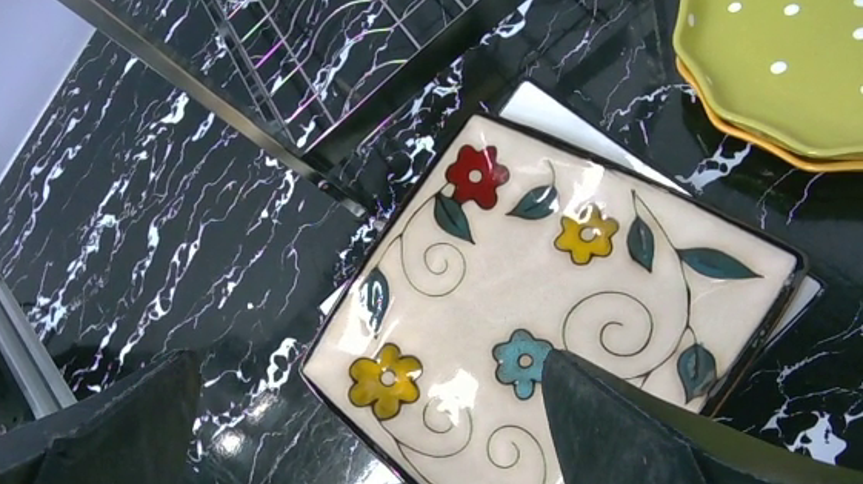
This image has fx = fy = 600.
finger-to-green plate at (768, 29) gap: 33 cm
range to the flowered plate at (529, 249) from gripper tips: 23 cm
